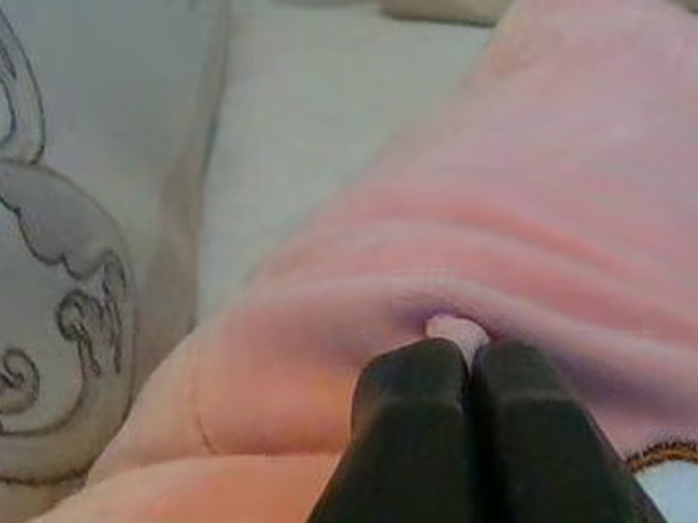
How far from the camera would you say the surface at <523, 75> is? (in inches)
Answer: ~9.4 inches
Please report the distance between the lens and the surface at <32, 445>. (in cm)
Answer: ~18.0 centimeters
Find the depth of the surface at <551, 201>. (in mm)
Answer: ~155 millimeters
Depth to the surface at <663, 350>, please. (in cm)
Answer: ~11.6 centimeters
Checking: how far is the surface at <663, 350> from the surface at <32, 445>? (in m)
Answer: ~0.136 meters
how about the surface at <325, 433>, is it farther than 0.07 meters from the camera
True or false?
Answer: True
